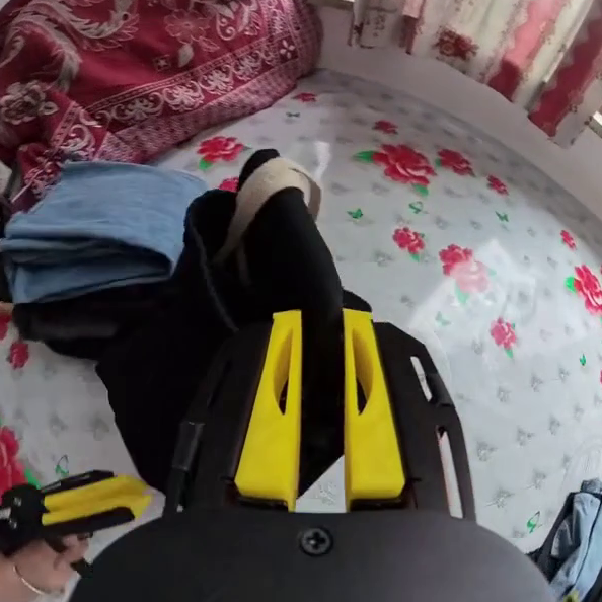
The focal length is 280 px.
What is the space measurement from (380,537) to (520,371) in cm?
70.4

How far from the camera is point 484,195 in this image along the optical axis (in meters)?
0.765

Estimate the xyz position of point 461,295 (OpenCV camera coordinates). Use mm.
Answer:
(376, -18, 607)

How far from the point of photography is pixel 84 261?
0.375m

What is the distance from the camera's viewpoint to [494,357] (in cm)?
54.5

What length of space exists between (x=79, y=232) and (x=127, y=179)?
0.159 meters

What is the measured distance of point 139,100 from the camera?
1.905 feet

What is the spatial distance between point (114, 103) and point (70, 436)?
785mm

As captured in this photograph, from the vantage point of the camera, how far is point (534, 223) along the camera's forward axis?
739mm

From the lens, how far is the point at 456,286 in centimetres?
61.7

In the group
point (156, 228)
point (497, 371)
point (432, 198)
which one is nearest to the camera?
point (156, 228)

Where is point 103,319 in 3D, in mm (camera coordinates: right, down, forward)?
(-348, 27, 434)

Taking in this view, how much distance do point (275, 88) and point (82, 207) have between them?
34.72 inches

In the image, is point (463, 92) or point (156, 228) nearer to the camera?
point (156, 228)

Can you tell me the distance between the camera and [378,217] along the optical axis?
0.692 m

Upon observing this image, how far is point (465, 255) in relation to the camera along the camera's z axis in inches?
25.89

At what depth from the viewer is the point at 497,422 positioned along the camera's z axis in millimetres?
482

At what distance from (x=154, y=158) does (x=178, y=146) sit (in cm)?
10.7

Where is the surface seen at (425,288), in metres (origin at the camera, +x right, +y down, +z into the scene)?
(0.280, -0.032, 0.610)

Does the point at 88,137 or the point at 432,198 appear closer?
the point at 88,137

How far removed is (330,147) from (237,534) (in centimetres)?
92.6

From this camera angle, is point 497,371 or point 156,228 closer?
point 156,228

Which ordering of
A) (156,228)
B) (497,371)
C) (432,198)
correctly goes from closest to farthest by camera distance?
(156,228), (497,371), (432,198)
